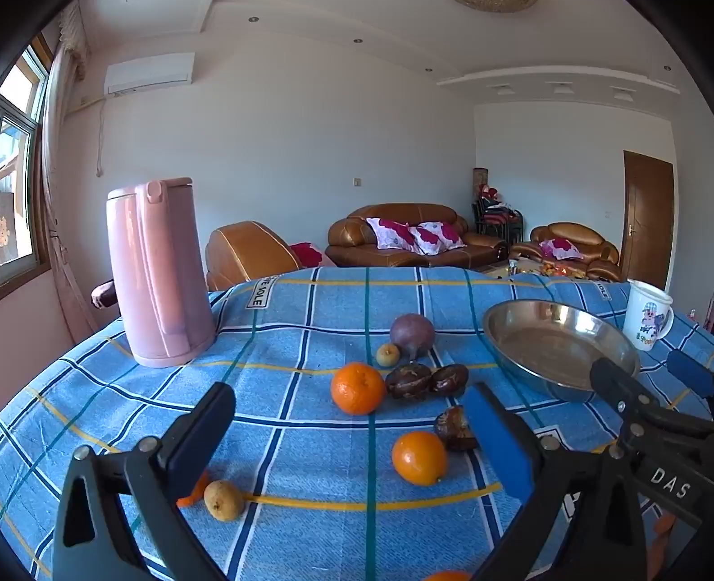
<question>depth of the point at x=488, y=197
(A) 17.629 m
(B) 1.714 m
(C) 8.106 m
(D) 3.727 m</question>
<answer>D</answer>
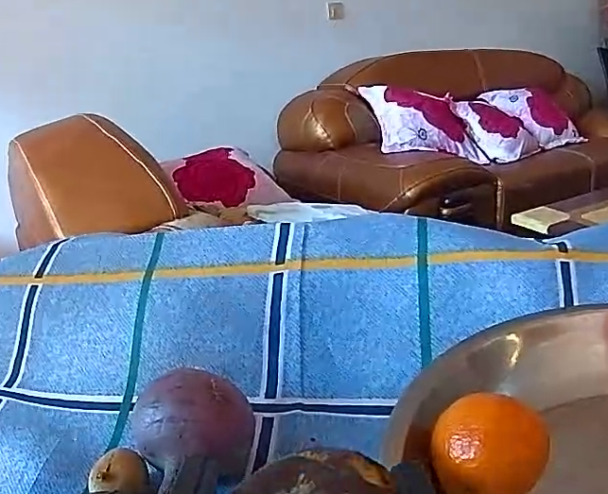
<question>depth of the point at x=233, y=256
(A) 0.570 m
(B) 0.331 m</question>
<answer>B</answer>
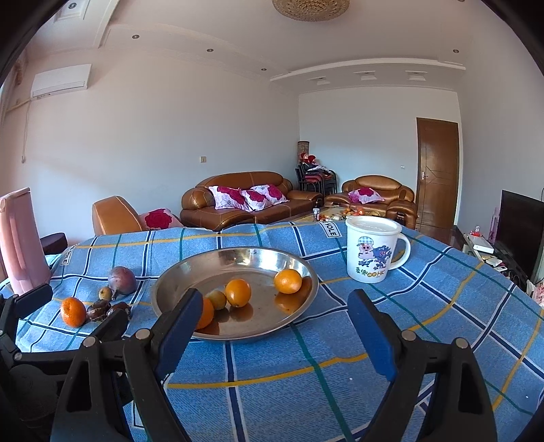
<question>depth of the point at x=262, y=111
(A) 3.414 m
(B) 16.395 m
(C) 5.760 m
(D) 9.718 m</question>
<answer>A</answer>
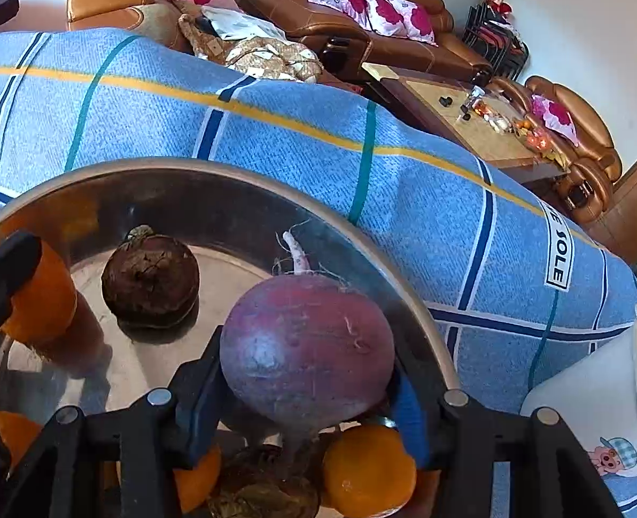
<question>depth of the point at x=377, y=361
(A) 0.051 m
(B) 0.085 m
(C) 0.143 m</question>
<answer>B</answer>
